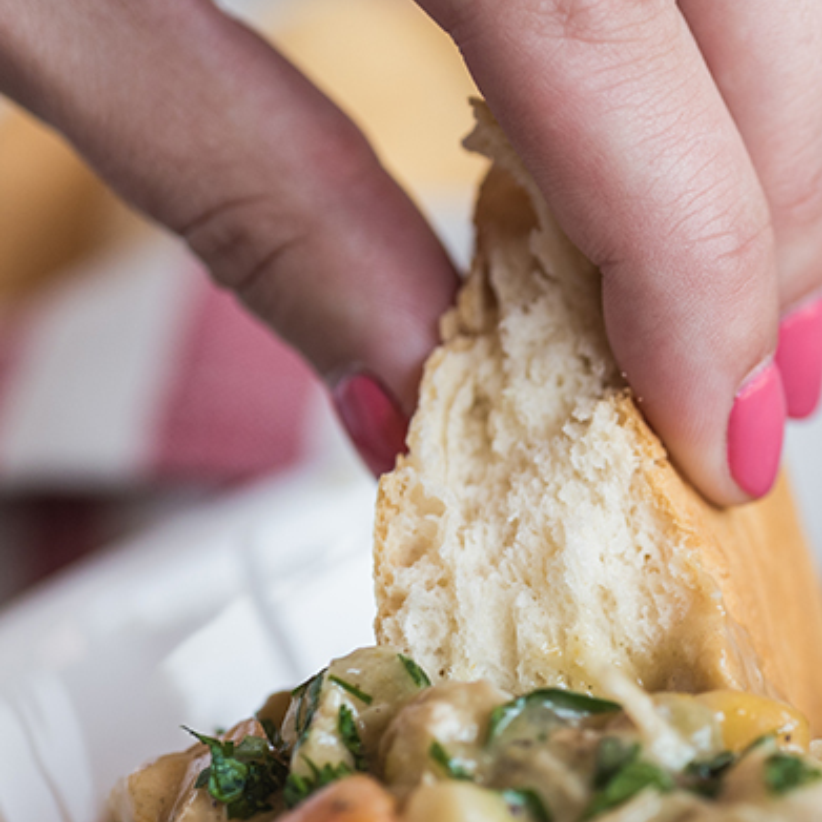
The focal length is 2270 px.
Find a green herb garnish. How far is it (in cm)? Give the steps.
Pixel: (547, 703)
Endpoints: (490, 717), (617, 703)
Apparent size = √((617 − 490)² + (717 − 703)²) = 128 px
Actual size ≈ 1.1 cm
Depth = focal length × actual size / apparent size = 2270 × 1.1 / 128 = 19.5 cm
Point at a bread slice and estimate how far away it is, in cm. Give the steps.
Pixel: (577, 503)
Endpoints: (467, 141), (820, 730)
Apparent size = √((820 − 467)² + (730 − 141)²) = 687 px
Actual size ≈ 6.5 cm
Depth = focal length × actual size / apparent size = 2270 × 6.5 / 687 = 21.5 cm
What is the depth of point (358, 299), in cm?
22.6
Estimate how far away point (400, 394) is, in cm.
22.9
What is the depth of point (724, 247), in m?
0.205
